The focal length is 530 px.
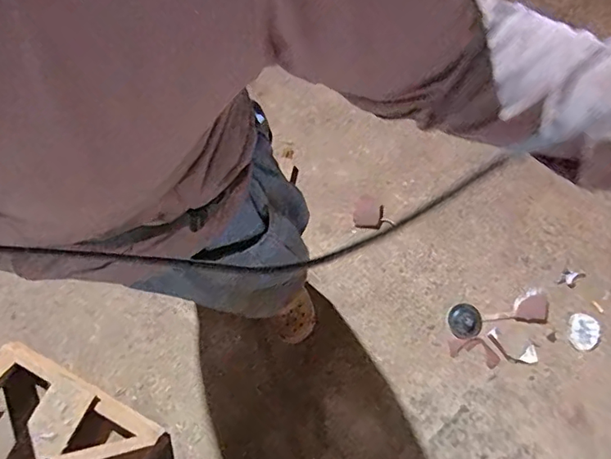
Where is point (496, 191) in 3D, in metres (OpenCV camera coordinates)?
(0.501, -0.100, 1.394)

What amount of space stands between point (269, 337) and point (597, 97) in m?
1.134

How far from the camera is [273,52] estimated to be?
0.782 feet

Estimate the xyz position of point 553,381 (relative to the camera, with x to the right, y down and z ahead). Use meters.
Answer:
(0.618, 0.379, 1.329)

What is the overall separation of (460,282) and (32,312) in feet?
3.645

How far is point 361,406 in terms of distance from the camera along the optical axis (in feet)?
4.207

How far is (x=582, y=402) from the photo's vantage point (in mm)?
1318

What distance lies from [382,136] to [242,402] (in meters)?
0.761

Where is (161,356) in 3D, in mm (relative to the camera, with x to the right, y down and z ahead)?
(-364, 321, 1349)

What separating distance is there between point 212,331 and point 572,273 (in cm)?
94.0

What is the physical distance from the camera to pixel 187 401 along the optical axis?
1342 millimetres

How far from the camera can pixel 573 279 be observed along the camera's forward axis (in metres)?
1.373

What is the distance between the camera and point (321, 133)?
4.718ft

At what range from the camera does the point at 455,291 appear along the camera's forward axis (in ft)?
4.466

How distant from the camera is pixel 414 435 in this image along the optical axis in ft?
4.336

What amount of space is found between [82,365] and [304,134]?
2.743ft

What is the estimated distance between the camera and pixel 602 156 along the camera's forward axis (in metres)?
0.304

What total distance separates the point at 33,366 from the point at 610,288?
1.460 m
